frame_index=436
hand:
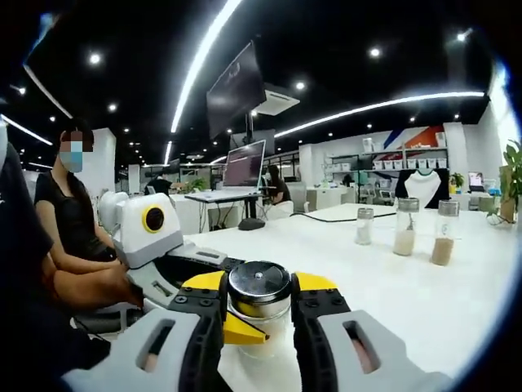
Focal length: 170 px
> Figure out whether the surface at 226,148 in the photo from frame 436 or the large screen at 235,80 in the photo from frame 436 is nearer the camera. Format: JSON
{"estimate": "large screen at 235,80 in the photo from frame 436"}
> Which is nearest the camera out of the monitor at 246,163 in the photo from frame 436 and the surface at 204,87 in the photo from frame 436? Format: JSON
{"estimate": "monitor at 246,163 in the photo from frame 436"}
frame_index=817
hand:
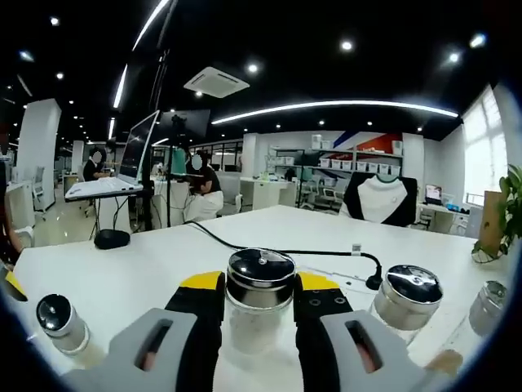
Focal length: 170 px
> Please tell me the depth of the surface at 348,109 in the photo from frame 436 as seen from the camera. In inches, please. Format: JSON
{"estimate_in": 127.8}
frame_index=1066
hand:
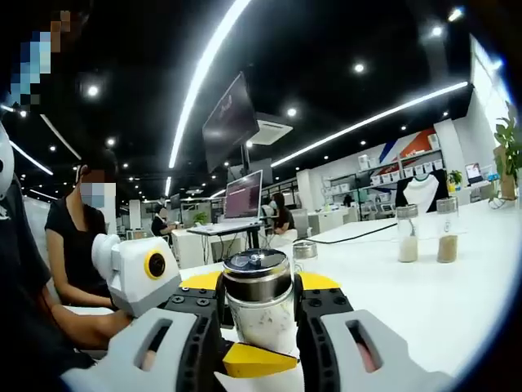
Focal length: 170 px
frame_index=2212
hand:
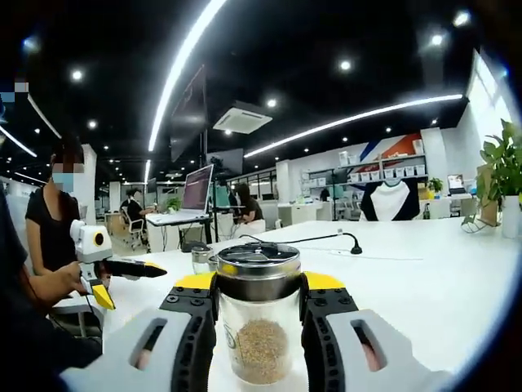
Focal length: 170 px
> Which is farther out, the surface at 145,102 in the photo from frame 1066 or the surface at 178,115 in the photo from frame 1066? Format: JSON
{"estimate": "surface at 178,115 in the photo from frame 1066"}
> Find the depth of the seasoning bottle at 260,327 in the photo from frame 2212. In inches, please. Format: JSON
{"estimate_in": 3.1}
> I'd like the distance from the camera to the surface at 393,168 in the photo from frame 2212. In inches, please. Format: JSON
{"estimate_in": 138.9}
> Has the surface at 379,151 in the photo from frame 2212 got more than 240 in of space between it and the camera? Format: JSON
{"estimate": false}
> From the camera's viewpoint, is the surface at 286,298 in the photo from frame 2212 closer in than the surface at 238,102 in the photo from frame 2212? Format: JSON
{"estimate": true}
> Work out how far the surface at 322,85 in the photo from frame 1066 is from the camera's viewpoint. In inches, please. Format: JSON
{"estimate_in": 96.3}
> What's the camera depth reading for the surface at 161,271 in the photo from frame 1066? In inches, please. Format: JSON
{"estimate_in": 5.1}
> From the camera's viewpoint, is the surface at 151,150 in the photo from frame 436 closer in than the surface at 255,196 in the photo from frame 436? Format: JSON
{"estimate": false}
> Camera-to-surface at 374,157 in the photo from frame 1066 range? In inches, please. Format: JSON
{"estimate_in": 172.0}
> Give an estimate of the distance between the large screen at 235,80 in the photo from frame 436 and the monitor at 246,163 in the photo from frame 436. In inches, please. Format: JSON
{"estimate_in": 17.2}
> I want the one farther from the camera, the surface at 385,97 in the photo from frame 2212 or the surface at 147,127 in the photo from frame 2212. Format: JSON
{"estimate": "surface at 147,127 in the photo from frame 2212"}
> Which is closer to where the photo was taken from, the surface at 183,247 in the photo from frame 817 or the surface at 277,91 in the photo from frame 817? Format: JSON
{"estimate": "surface at 183,247 in the photo from frame 817"}
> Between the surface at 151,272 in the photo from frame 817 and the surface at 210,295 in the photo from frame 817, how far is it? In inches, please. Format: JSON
{"estimate_in": 9.9}
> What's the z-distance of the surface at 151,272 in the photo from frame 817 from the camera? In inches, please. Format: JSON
{"estimate_in": 9.4}
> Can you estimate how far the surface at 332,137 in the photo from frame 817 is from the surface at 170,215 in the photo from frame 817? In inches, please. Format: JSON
{"estimate_in": 195.5}
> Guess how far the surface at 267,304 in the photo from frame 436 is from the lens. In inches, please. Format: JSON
{"estimate_in": 3.7}
